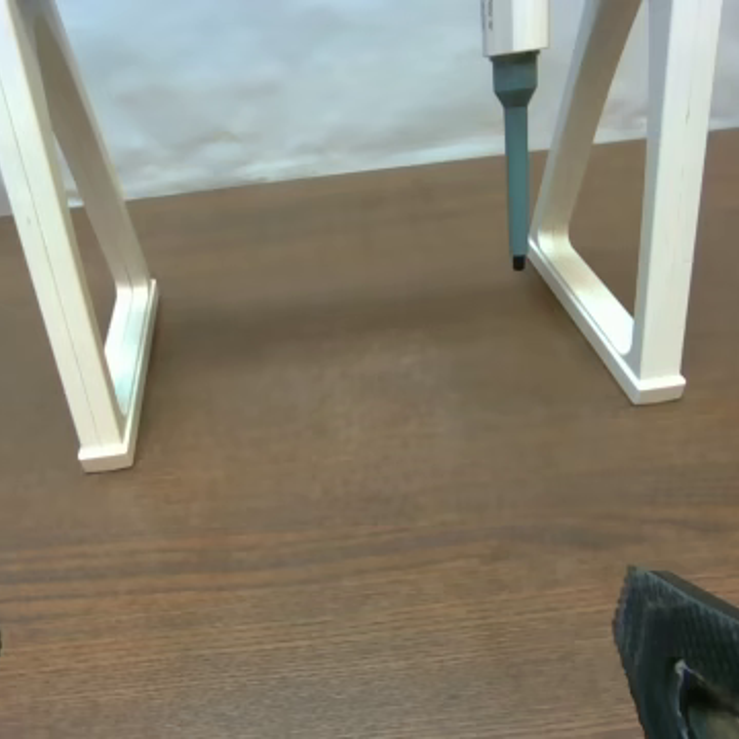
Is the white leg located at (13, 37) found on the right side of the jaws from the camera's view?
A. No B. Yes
A
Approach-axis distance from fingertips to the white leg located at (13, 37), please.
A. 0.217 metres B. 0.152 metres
A
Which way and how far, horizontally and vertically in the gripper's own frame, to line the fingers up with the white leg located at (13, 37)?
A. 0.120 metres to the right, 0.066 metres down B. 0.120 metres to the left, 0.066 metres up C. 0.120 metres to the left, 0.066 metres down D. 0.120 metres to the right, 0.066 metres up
B
